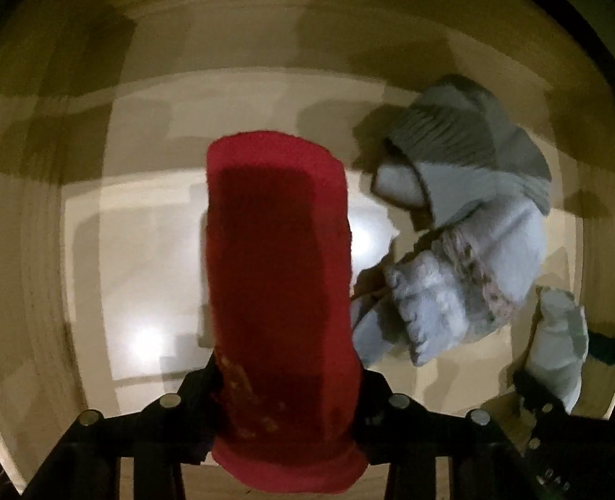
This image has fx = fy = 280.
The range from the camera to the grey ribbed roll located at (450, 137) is 10.5 cm.
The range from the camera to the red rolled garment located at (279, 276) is 7.6 cm.
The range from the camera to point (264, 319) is 7.6 cm.
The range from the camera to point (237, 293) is 7.7 cm.
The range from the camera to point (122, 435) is 5.4 cm.
